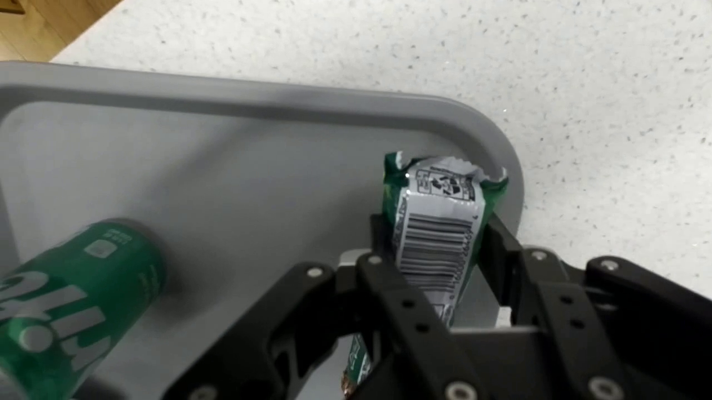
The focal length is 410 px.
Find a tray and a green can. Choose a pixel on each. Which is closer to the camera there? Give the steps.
Tray: at (250, 161), depth ≈ 22.1 cm
Green can: at (84, 306), depth ≈ 17.5 cm
Compare the depths: 17.5 < 22.1
Closer: green can
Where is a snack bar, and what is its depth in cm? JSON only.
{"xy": [439, 239], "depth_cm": 15.1}
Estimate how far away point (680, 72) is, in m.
0.205
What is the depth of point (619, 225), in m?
0.235
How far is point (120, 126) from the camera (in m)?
0.215
